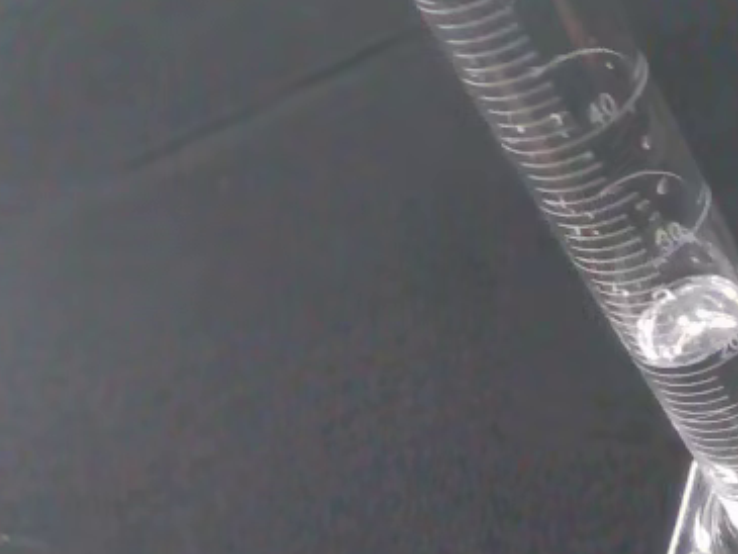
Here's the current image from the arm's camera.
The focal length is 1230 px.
Camera-to-pixel (712, 445) range?
[A] 18 inches [B] 5 inches [C] 10 inches
[C] 10 inches
What's the range from the camera to pixel (39, 373)?
[A] 55 inches [B] 12 inches [C] 33 inches [D] 20 inches
[D] 20 inches
Report the depth value at pixel (100, 411).
[A] 12 inches [B] 18 inches
[B] 18 inches
camera to pixel (5, 31) distance pls
[A] 33 inches [B] 52 inches
[A] 33 inches
Which one's nearer, pixel (241, 538) or pixel (704, 399)?
[A] pixel (704, 399) [B] pixel (241, 538)
[A] pixel (704, 399)
